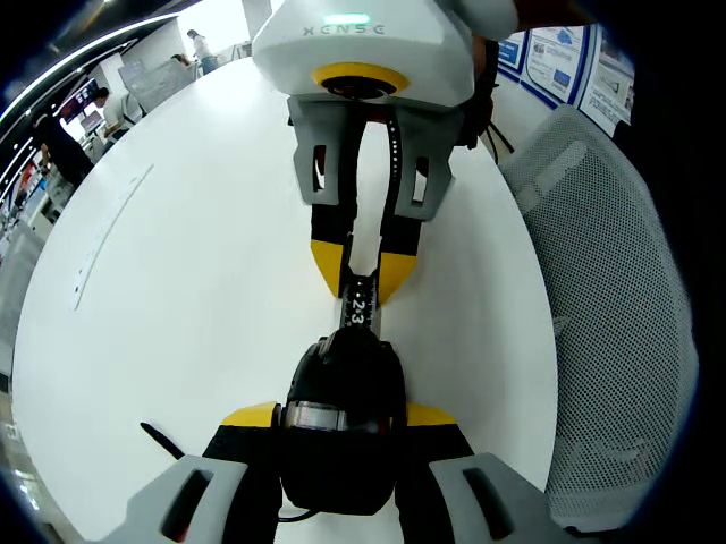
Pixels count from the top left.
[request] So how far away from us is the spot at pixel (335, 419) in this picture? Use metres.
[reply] Around 0.073 m
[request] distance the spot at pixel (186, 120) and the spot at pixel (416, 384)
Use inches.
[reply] Around 28.6 in
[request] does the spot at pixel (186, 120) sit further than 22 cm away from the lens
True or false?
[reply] True
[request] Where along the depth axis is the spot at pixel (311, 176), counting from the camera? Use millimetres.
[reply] Around 123 mm
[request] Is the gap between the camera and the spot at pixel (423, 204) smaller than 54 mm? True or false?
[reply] False
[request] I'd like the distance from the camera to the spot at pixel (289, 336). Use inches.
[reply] Around 6.5 in
